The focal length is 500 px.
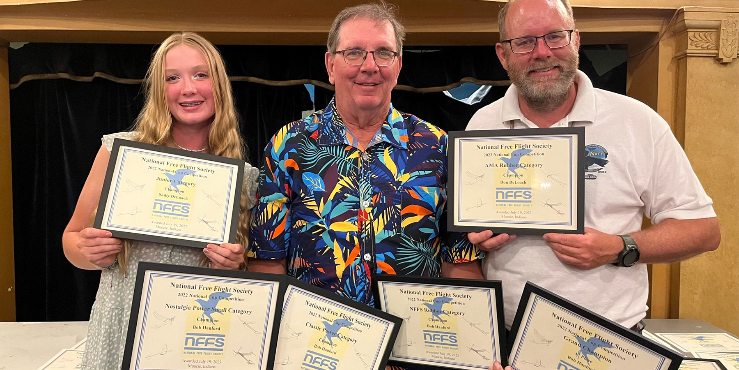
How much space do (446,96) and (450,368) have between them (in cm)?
324

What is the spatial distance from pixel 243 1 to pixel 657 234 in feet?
10.0

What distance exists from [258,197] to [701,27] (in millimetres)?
3440

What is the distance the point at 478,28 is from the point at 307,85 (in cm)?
155

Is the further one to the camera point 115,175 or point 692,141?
point 692,141

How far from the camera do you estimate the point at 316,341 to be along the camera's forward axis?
140cm

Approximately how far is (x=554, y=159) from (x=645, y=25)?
289 cm

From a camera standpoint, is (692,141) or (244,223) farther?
(692,141)

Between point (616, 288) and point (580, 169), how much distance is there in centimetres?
42

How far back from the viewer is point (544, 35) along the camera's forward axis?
5.24 ft

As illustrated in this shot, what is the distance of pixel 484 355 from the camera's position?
4.75 feet

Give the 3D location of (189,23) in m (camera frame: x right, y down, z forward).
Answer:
(-1.38, -1.23, 3.79)

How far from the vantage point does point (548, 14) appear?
1.60 metres

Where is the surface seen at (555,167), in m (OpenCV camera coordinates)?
(0.54, -0.05, 1.44)

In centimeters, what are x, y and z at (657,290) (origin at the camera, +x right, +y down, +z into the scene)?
(216, 80, 373)

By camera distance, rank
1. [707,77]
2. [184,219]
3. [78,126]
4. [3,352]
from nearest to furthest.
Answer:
[184,219]
[3,352]
[707,77]
[78,126]

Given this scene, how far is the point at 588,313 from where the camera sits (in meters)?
1.31

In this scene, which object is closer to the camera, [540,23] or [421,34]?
[540,23]

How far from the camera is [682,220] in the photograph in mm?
1556

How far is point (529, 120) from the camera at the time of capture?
5.50 feet

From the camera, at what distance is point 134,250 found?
62.9 inches

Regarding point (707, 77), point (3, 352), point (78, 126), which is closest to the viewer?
point (3, 352)

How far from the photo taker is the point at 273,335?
138 cm
